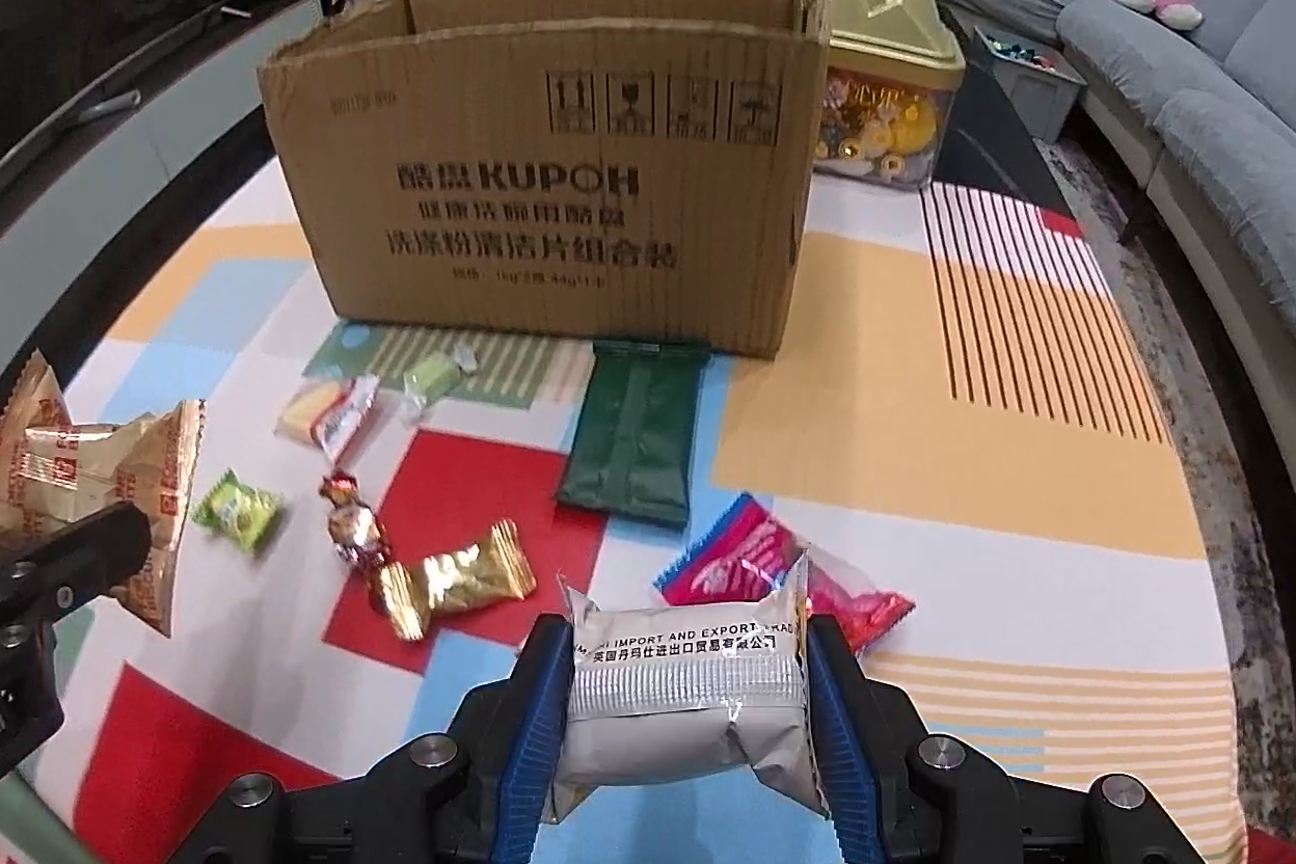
* **the dark green pouch grip opening (inches):** 1.9
* **closest between the pink-red packet at (748,550) and the silver-white snack pack:** silver-white snack pack
